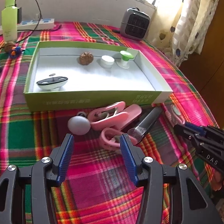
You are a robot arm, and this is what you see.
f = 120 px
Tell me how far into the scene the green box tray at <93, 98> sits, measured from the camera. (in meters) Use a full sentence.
The range from the camera to the green box tray at <93, 98> is 0.152 meters.
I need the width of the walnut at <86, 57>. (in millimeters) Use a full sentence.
The width across the walnut at <86, 57> works out to 28 millimeters.
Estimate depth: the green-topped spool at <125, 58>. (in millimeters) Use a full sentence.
In this image, the depth of the green-topped spool at <125, 58> is roughly 241 millimeters.
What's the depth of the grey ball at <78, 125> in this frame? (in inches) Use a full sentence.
From where the picture was taken, the grey ball at <78, 125> is about 5.1 inches away.
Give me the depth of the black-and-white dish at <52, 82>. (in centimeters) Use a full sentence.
The black-and-white dish at <52, 82> is at a depth of 14.6 centimeters.
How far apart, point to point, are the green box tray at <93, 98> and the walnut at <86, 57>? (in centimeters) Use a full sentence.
The straight-line distance between the green box tray at <93, 98> and the walnut at <86, 57> is 10.5 centimeters.
